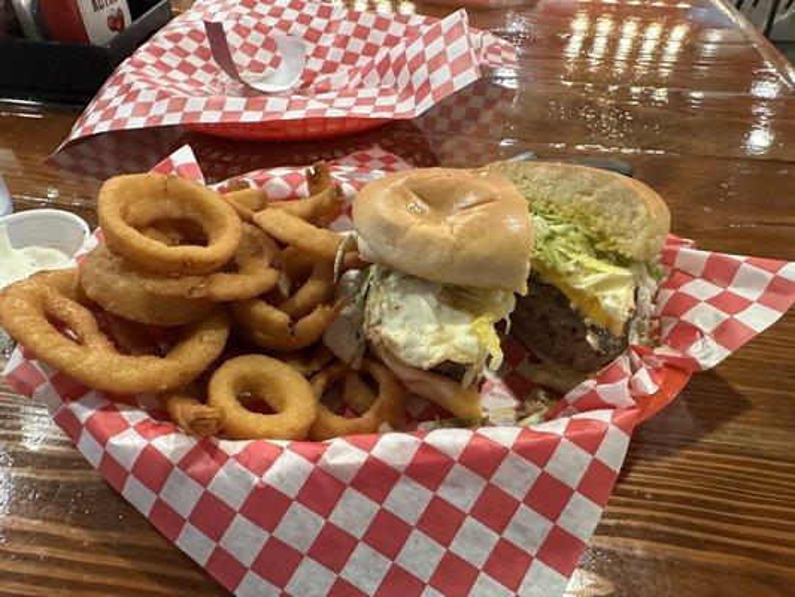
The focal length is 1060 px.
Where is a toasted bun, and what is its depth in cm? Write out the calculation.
Location: (595, 203)
Edges: (488, 164), (667, 235)
Size in pixels = √((667 − 488)² + (235 − 164)²) = 193 px
Real size ≈ 10.0 cm
Depth = focal length × real size / size in pixels = 1060 × 10.0 / 193 = 54.9 cm
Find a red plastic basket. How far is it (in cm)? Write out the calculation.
Location: (288, 129)
Edges: (188, 127), (388, 121)
Size in pixels = √((388 − 188)² + (127 − 121)²) = 200 px
Real size ≈ 13.5 cm
Depth = focal length × real size / size in pixels = 1060 × 13.5 / 200 = 71.5 cm
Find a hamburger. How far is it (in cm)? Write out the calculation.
Location: (434, 279)
Edges: (416, 393), (455, 169)
Size in pixels = √((455 − 416)² + (393 − 169)²) = 227 px
Real size ≈ 11.0 cm
Depth = focal length × real size / size in pixels = 1060 × 11.0 / 227 = 51.4 cm
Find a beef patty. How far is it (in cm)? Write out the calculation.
Location: (561, 330)
Edges: (516, 302), (610, 361)
Size in pixels = √((610 − 516)² + (361 − 302)²) = 111 px
Real size ≈ 5.8 cm
Depth = focal length × real size / size in pixels = 1060 × 5.8 / 111 = 55.4 cm
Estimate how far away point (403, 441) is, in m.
0.46
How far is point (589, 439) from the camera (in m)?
0.47
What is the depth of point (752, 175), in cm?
71.2
